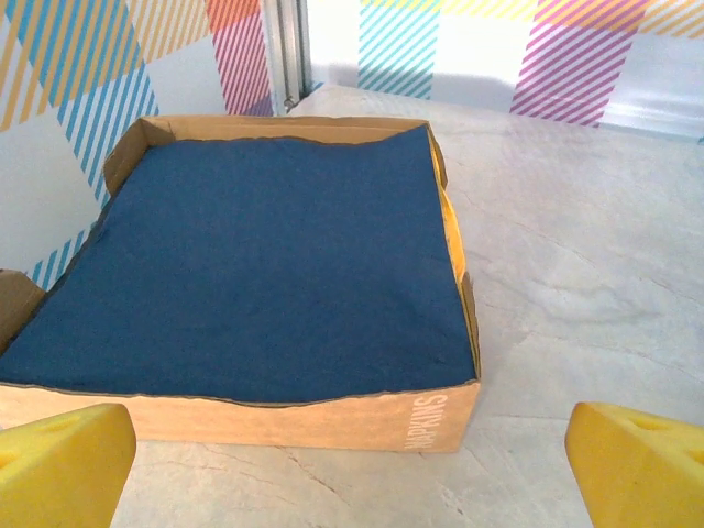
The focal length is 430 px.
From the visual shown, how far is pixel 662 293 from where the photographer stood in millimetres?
257

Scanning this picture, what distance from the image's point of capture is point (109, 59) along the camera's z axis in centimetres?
30.9

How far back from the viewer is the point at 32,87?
26.5cm

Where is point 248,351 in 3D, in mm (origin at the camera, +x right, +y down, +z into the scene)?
(-41, 36, 183)

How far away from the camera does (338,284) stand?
0.211 meters

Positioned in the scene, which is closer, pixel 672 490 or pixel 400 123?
pixel 672 490

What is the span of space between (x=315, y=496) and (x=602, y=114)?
440 millimetres

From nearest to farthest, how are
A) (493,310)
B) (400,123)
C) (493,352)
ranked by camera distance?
(493,352) < (493,310) < (400,123)

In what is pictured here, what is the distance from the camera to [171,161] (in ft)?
0.956

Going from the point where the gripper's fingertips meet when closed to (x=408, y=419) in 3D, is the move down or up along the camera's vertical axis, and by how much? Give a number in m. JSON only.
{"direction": "down", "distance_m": 0.023}

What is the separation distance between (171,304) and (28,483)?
0.474 ft

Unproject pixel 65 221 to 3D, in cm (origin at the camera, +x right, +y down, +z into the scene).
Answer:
(-20.4, -3.2, 31.2)

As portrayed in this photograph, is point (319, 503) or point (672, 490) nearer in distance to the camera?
point (672, 490)

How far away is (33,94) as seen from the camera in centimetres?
26.7

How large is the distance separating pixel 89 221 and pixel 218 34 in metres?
0.214

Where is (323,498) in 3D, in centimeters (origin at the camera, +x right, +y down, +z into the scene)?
(-0.9, 9.6, 17.7)

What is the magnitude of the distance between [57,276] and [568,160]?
0.421 meters

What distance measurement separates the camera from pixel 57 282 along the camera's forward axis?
0.221m

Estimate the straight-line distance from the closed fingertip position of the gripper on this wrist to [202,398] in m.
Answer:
0.075

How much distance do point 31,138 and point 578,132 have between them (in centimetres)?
44.4

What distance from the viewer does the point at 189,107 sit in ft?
1.304

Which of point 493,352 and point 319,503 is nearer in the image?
point 319,503

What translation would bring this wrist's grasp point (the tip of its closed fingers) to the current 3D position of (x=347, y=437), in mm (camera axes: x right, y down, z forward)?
(0, 35, 83)

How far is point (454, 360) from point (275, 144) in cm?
20.5

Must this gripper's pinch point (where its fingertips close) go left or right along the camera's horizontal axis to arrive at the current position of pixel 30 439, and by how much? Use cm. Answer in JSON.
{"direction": "left", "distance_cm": 5.5}

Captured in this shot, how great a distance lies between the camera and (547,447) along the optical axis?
0.191 m

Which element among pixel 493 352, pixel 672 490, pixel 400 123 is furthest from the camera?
pixel 400 123
